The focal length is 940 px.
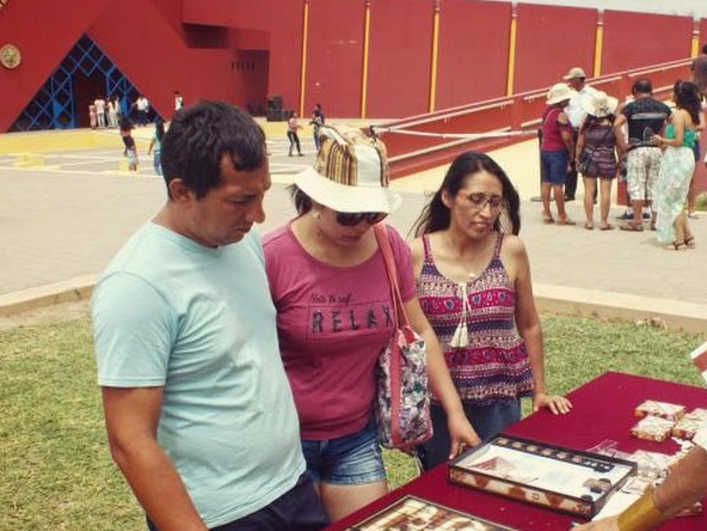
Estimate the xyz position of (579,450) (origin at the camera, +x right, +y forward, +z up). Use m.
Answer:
(0.67, 2.76, -0.54)

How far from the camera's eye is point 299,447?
2.51 m

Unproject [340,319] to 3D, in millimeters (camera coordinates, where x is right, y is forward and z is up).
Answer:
(-38, 2883, -166)

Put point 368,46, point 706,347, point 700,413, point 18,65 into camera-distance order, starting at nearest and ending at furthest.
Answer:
point 706,347
point 700,413
point 18,65
point 368,46

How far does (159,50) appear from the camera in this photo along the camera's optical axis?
113ft

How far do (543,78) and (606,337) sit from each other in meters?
29.2

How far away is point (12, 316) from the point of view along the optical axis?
799 centimetres

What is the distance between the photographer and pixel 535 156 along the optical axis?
61.2ft

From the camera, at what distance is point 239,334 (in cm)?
223

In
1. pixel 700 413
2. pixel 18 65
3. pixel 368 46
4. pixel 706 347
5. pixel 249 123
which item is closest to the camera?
pixel 706 347

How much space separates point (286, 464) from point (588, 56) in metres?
34.2

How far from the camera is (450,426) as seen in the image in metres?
3.18

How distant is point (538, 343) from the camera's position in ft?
12.1

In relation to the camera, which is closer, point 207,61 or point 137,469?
point 137,469

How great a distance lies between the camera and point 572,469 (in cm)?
261

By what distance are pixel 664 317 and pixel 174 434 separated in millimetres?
5586

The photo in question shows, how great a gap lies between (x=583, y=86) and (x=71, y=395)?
25.9 ft

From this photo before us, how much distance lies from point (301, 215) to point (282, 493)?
983 mm

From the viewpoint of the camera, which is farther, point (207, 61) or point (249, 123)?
point (207, 61)

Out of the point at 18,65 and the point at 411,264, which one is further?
the point at 18,65

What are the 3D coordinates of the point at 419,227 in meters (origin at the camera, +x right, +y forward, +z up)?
(0.27, 3.86, 0.15)

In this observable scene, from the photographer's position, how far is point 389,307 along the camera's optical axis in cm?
298

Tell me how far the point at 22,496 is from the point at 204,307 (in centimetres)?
280
